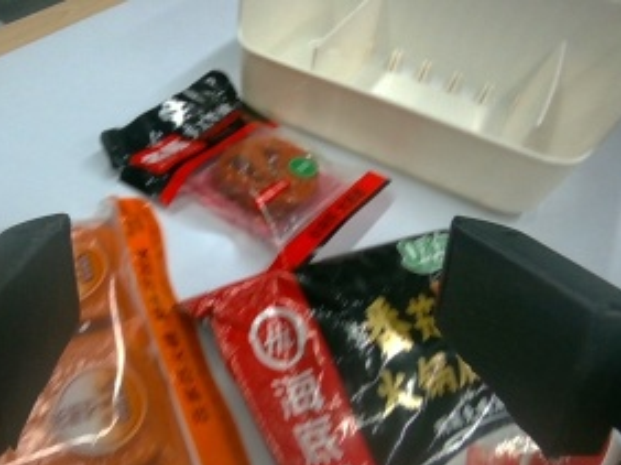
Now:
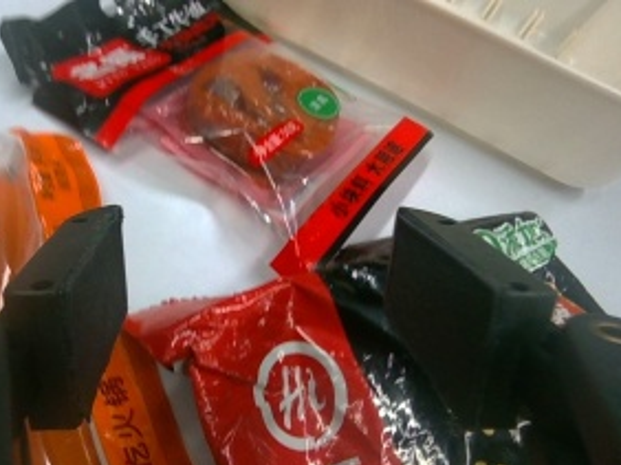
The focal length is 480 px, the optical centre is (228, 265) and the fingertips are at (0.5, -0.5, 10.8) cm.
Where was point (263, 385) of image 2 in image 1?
[255, 332]
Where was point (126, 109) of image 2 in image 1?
[177, 179]
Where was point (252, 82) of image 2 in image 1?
[257, 157]
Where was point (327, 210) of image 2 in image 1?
[305, 236]
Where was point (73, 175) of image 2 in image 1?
[145, 222]
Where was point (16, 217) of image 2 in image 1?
[114, 245]
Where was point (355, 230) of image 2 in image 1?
[324, 247]
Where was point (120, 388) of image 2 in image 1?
[174, 339]
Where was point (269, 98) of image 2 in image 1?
[268, 166]
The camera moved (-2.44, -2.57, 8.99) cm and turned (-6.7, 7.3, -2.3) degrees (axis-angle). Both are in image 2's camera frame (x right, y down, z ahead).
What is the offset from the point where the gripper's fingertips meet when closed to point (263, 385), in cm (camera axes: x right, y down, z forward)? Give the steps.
Match in image 1: (255, 332)
Lens distortion: small
Corrected for the turn = (255, 332) rotated by (6.7, -7.3, 2.3) degrees = (192, 275)
Parallax in y = 275 - 385 = -110 px
Pixels from centre = 275 - 265 = 10 px
Depth = (focal length · move down - pixels from centre · move ahead) / parallax = (480 · (-2.57) - 10 · 8.99) / (-110) = (-1233.6 - 89.9) / (-110) = -1323.5 / (-110) = 12.0 cm
Right of the camera = (x - centre x) · depth / focal length = (263 - 228) · 12.0 / 480 = 0.9 cm
Down from the camera = (y - centre y) · depth / focal length = (385 - 265) · 12.0 / 480 = 3.0 cm
From the fingertips = (right, down, depth) - fingertips = (0.9, 3.0, 12.0) - (0.5, -0.5, 10.8) = (0.4, 3.5, 1.2) cm
Would the fingertips close on that exact spot? no
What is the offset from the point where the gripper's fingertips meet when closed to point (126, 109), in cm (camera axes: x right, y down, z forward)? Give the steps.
Match in image 1: (177, 179)
Lens distortion: small, but there's too little parallax to triangulate reliably
Depth ≈ 17.9 cm
Right of the camera = (x - centre x) · depth / focal length = (126 - 228) · 17.9 / 480 = -3.8 cm
Down from the camera = (y - centre y) · depth / focal length = (109 - 265) · 17.9 / 480 = -5.8 cm
From the fingertips = (right, down, depth) - fingertips = (-3.8, -5.8, 17.9) - (0.5, -0.5, 10.8) = (-4.3, -5.3, 7.1) cm
Would the fingertips close on that exact spot? no
